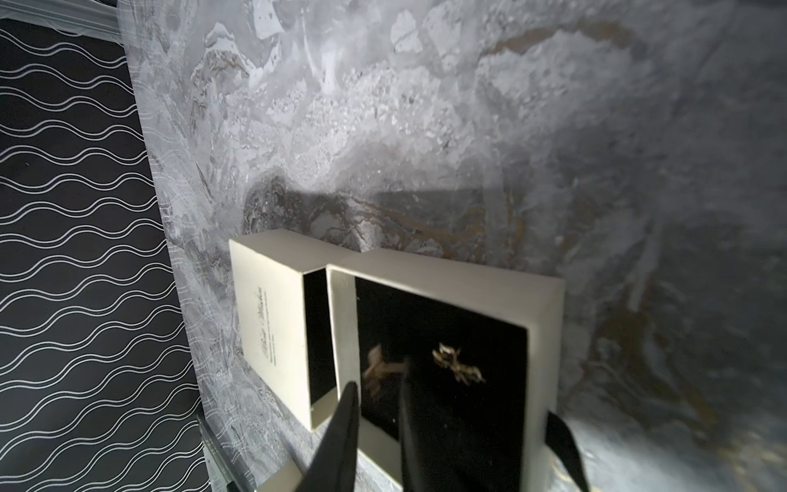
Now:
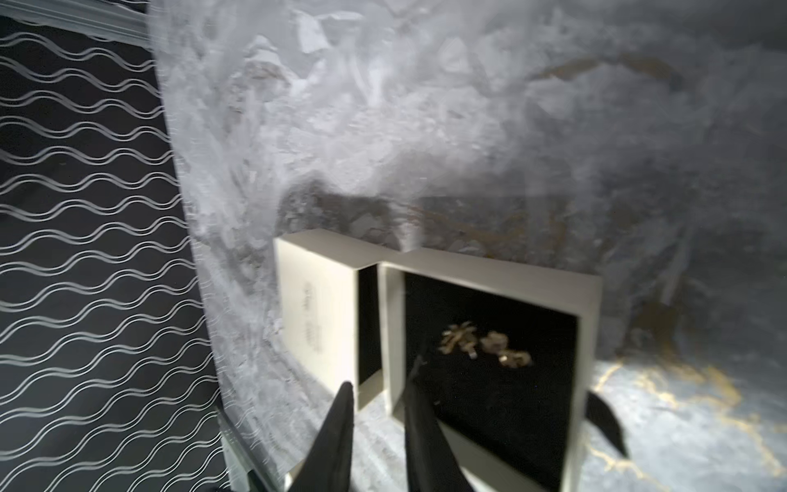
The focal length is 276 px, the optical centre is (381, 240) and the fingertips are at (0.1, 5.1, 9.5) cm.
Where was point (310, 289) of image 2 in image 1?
[263, 295]
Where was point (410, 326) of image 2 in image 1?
[363, 337]
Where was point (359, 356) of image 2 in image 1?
[309, 369]
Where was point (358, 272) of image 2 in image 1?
[303, 276]
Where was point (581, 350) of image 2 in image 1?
[532, 367]
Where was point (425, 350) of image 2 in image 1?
[380, 364]
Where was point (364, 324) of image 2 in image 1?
[316, 334]
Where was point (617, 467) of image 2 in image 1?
out of view
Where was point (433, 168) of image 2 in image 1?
[388, 160]
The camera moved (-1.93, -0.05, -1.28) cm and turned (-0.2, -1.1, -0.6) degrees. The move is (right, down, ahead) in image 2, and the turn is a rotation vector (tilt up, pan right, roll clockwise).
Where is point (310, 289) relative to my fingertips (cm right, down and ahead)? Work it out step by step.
Same point in image 1: (263, 295)
Lens distortion: small
Without the rotation = (263, 295) rotated by (0.2, 1.1, 0.6) degrees = (269, 292)
Disparity in x = 269 - 310 = -41 px
Pixels from centre = 269 - 381 = -112 px
Depth = (focal length * move right - pixels from centre * move ahead) / disparity = (276 * (-1.93) - (-112) * (-1.28)) / (-41) = (-532.68 - 143.36) / (-41) = -676.04 / (-41) = 16.5 cm
Right of the camera ≈ -4.3 cm
Down from the camera ≈ 2.7 cm
From the fingertips = (right, down, depth) - fingertips = (-4.3, 2.7, 16.5) - (0.1, 5.1, 9.5) = (-4.4, -2.4, 7.0) cm
Is that point where the fingertips would close? no
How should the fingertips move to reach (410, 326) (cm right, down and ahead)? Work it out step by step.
Same point in image 1: (363, 337)
Lens distortion: small
Without the rotation = (363, 337) rotated by (0.2, 1.1, 0.6) degrees = (367, 336)
Disparity in x = 367 - 410 = -43 px
Pixels from centre = 367 - 381 = -14 px
Depth = (focal length * move right - pixels from centre * move ahead) / disparity = (276 * (-1.93) - (-14) * (-1.28)) / (-43) = (-532.68 - 17.92) / (-43) = -550.6 / (-43) = 12.8 cm
Right of the camera ≈ 1.3 cm
Down from the camera ≈ 3.7 cm
From the fingertips = (right, down, depth) - fingertips = (1.3, 3.7, 12.8) - (0.1, 5.1, 9.5) = (1.2, -1.4, 3.3) cm
Is that point where the fingertips would close? no
